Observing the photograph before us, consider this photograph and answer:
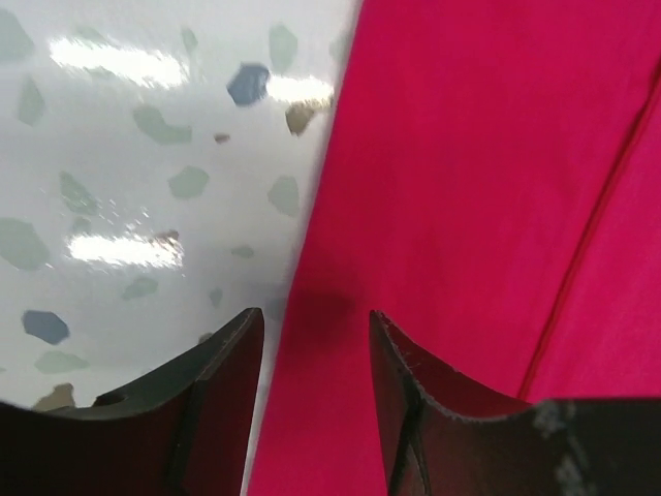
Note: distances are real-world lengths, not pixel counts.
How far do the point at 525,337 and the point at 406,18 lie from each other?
5.86 inches

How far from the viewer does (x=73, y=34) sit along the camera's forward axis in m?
0.124

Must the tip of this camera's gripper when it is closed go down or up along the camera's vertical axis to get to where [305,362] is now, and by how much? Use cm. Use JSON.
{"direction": "down", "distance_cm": 2.3}

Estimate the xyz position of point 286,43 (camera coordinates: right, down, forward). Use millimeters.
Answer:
(-18, -72, 138)

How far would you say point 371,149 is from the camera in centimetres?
15.3

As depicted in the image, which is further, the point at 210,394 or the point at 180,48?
the point at 180,48

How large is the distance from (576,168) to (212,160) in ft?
0.496

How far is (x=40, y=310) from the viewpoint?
0.144 metres

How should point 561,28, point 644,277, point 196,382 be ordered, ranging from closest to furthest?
1. point 196,382
2. point 561,28
3. point 644,277

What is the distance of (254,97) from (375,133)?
46 mm

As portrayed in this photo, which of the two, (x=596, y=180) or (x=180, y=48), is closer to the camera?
(x=180, y=48)

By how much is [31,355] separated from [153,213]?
0.233 feet

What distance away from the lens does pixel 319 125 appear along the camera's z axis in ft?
0.487

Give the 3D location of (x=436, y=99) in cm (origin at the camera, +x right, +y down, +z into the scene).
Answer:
(3.8, -5.8, 15.3)

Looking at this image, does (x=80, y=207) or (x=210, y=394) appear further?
(x=80, y=207)

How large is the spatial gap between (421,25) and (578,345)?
168 mm

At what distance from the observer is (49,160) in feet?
0.433

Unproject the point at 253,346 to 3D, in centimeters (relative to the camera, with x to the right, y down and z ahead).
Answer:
(-2.7, 3.1, 13.0)

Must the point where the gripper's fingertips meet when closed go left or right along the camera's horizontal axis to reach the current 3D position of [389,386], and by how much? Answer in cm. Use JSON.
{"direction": "right", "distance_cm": 2.1}

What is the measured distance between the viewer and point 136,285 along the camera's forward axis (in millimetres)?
150

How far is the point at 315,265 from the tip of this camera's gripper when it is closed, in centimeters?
2.3

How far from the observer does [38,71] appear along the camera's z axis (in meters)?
0.125

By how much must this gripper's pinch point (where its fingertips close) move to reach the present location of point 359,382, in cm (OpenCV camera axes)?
(1.8, 3.4, 3.2)

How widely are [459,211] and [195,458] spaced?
0.133 metres

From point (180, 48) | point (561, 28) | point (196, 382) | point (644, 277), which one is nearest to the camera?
point (196, 382)

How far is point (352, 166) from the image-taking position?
6.05 inches

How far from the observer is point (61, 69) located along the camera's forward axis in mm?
126
